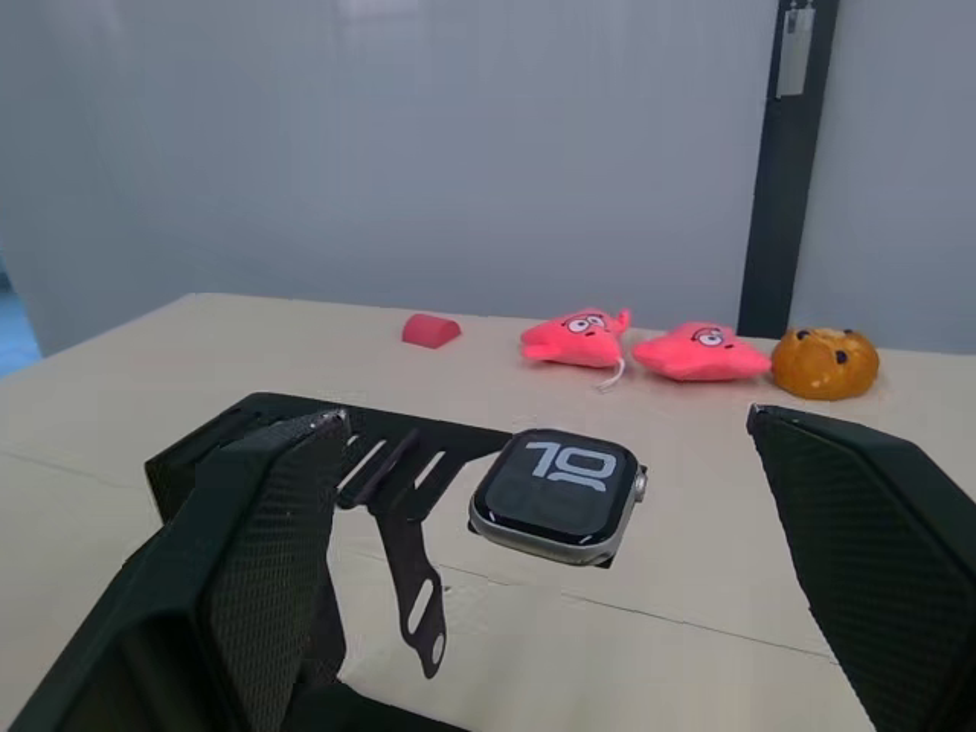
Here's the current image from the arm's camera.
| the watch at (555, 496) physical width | 35mm |
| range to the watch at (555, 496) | 139mm |
